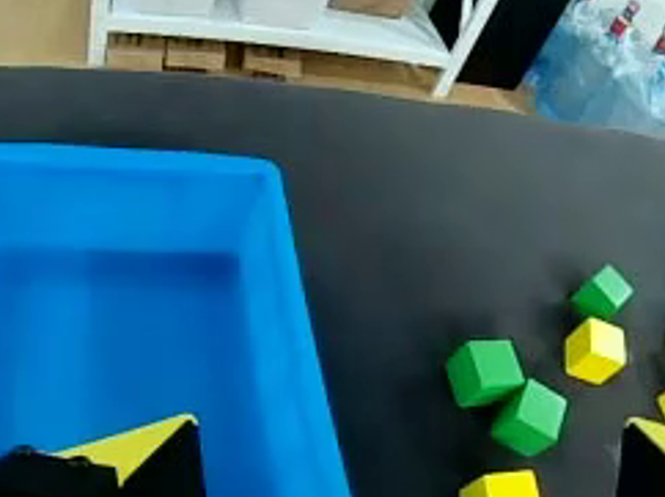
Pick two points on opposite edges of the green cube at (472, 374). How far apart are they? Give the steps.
Actual size: about 4.1 cm
Endpoints: (449, 382), (516, 360)
Apparent size = sqrt((516 - 449)^2 + (382 - 360)^2) = 71 px
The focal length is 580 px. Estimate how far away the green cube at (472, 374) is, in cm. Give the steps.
Distance from the camera = focal length * actual size / apparent size = 580 * 4.1 / 71 = 33.5 cm
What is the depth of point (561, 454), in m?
0.324
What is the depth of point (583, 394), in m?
0.363
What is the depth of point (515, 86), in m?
2.093
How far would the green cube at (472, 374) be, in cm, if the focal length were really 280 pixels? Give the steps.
Distance from the camera = focal length * actual size / apparent size = 280 * 4.1 / 71 = 16.2 cm
